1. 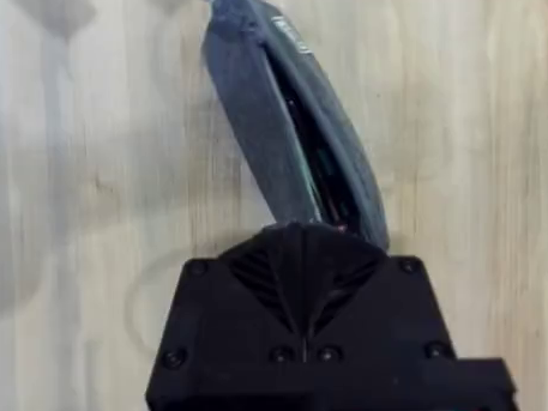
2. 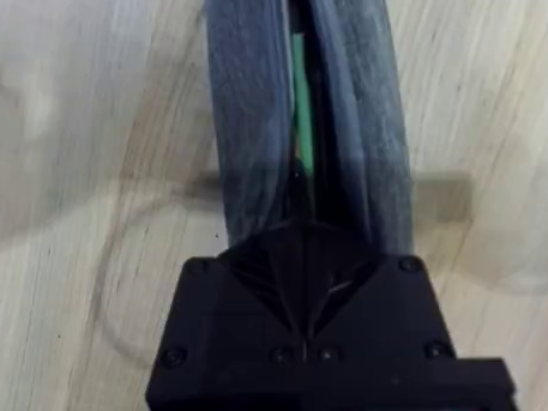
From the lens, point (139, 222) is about 25.7 centimetres away.
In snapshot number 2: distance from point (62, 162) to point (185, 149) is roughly 6.9 centimetres
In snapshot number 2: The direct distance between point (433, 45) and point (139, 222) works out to 19.3 centimetres.
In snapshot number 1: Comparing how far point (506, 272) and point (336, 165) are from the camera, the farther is point (506, 272).
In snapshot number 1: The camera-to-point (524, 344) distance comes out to 39.4 centimetres.
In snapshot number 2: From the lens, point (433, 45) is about 23.7 centimetres away.
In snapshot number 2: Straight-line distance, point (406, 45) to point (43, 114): 20.4 centimetres.
